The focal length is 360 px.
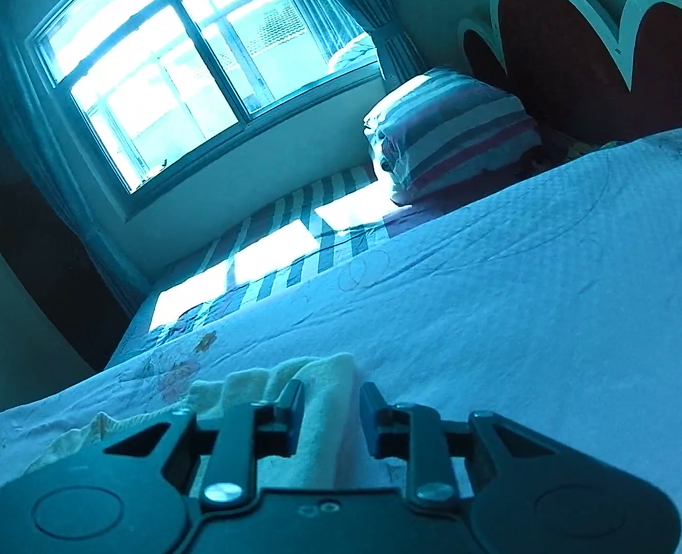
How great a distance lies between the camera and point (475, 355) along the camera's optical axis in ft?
0.608

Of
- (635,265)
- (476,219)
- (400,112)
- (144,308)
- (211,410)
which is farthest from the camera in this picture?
(144,308)

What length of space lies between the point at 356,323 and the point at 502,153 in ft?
3.091

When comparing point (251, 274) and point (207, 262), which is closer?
point (251, 274)

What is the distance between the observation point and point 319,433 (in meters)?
0.175

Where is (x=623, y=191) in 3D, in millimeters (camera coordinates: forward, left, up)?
(218, -229, 75)

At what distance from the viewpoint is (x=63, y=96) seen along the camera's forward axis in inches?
55.96

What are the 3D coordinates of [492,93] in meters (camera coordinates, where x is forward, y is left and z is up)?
(0.898, -0.449, 0.552)

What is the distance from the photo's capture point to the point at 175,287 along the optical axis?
1539mm

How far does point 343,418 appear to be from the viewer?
0.187 meters

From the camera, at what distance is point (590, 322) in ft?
0.523

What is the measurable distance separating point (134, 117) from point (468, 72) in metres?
1.770

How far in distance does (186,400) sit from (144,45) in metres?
2.020

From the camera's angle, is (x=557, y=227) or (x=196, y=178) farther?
(x=196, y=178)

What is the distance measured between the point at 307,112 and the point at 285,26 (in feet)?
4.624

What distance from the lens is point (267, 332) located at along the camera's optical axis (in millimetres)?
306

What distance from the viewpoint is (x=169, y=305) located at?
1.375m
